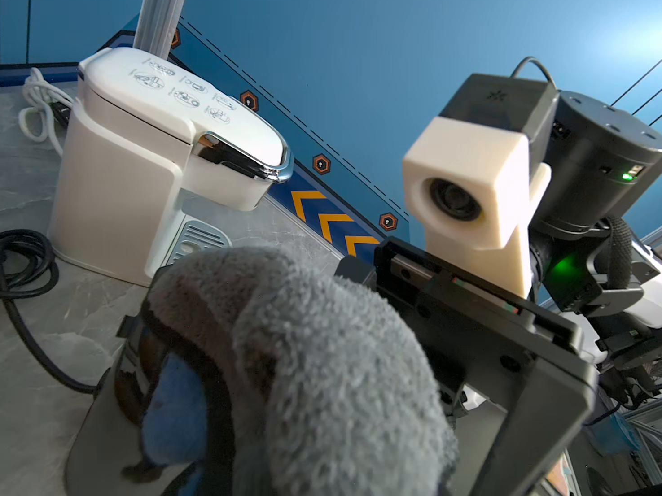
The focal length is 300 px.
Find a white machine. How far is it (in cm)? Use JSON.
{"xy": [161, 134], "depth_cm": 28.8}
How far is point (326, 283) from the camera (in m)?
0.071
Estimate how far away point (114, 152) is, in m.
0.290
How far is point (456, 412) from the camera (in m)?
0.078
